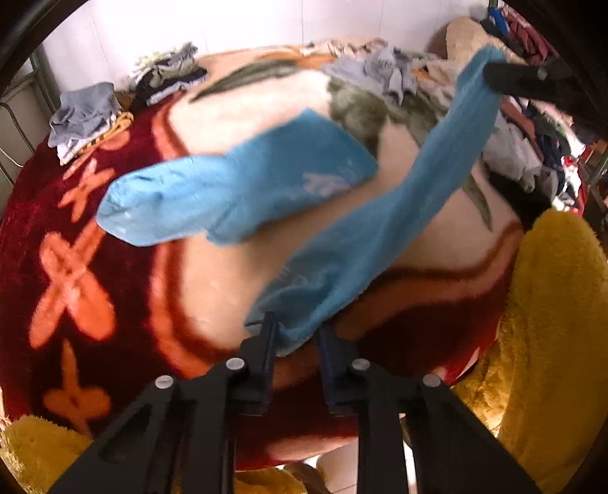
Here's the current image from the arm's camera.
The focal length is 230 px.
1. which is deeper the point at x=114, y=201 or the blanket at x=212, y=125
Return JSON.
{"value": "blanket at x=212, y=125"}
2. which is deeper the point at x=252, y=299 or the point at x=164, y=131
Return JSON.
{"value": "point at x=164, y=131"}
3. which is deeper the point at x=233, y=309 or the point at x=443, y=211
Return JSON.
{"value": "point at x=443, y=211"}
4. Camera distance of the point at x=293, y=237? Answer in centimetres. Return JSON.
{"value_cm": 17.1}
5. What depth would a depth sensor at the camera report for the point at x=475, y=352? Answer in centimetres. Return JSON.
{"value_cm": 14.3}
